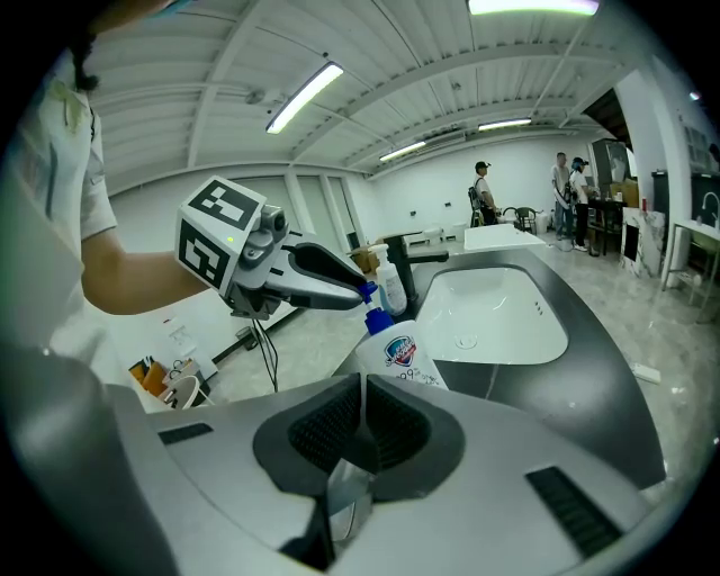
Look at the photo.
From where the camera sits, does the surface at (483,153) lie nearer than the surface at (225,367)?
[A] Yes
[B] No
B
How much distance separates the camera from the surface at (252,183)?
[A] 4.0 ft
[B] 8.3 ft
B
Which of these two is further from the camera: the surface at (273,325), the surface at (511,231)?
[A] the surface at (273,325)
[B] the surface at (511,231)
A
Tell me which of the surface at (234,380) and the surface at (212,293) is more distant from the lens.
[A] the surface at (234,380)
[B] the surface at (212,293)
B
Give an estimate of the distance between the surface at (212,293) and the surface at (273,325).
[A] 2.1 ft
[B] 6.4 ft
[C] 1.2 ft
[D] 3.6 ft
D
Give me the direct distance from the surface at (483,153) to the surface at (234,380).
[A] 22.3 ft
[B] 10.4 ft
A
